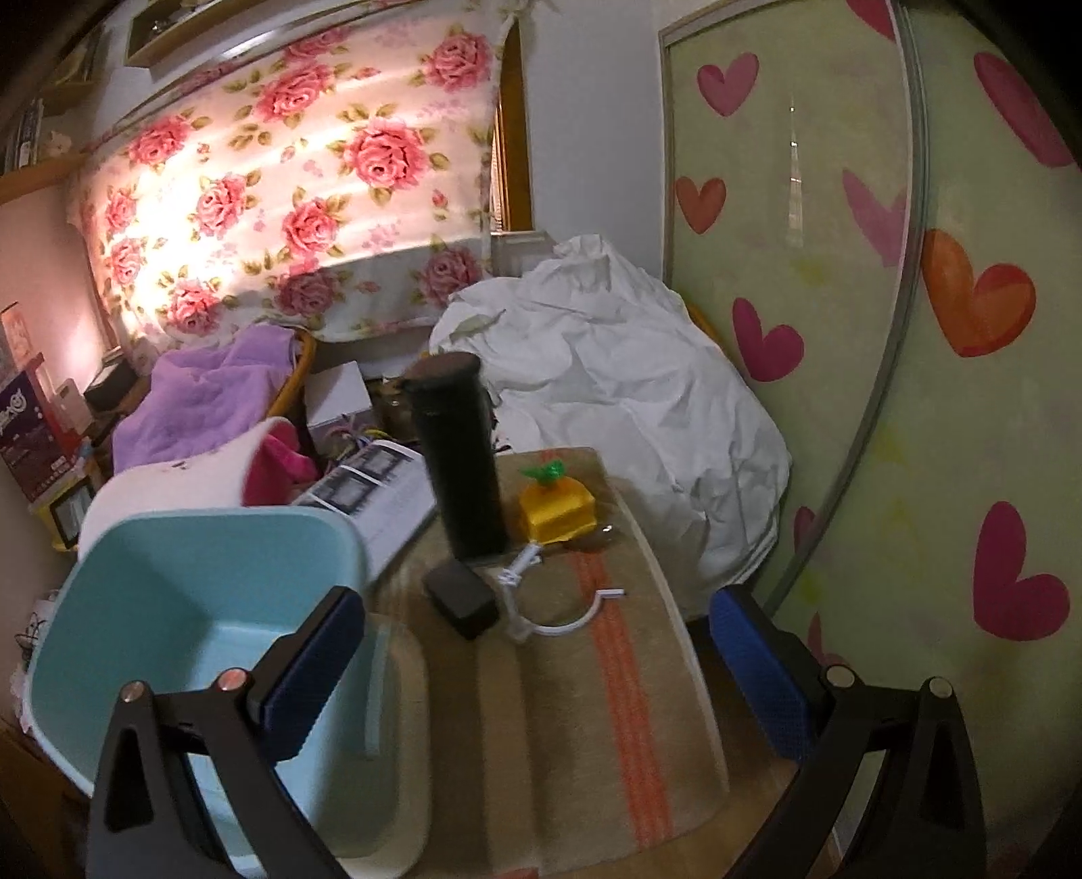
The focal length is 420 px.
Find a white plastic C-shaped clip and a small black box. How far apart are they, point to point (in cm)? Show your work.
White plastic C-shaped clip: pixel (562, 612), depth ≈ 37.0 cm
Small black box: pixel (464, 600), depth ≈ 34.5 cm
Difference in the image plane ≈ 8.9 cm
Depth difference = 37.0 - 34.5 = 2.5 cm
Total distance = sqrt(difference in the image plane^2 + depth difference^2) = sqrt(8.9^2 + 2.5^2) = 9.2 cm
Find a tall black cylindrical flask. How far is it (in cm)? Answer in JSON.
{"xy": [460, 460], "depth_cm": 35.3}
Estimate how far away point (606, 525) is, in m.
0.452
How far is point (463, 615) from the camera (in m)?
0.334
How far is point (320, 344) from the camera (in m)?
1.037
